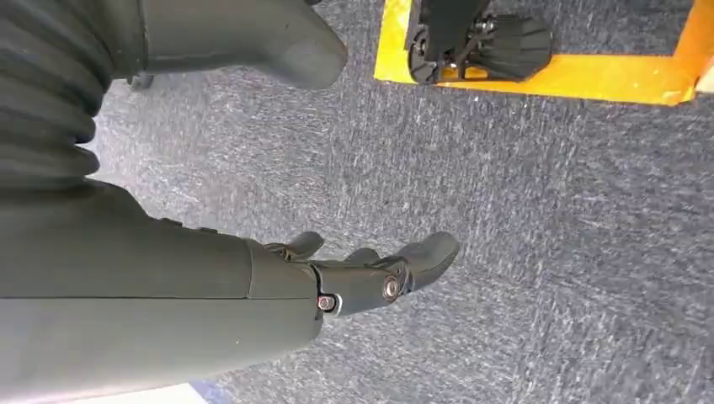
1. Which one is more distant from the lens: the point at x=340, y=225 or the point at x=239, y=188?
The point at x=239, y=188
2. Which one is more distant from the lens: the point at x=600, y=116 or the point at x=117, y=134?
The point at x=117, y=134
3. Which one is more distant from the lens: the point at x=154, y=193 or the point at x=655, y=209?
The point at x=154, y=193
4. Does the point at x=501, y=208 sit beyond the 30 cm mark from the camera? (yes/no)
Yes
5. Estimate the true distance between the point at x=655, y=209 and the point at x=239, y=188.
101.0 cm
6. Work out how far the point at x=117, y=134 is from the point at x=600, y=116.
188.1 cm
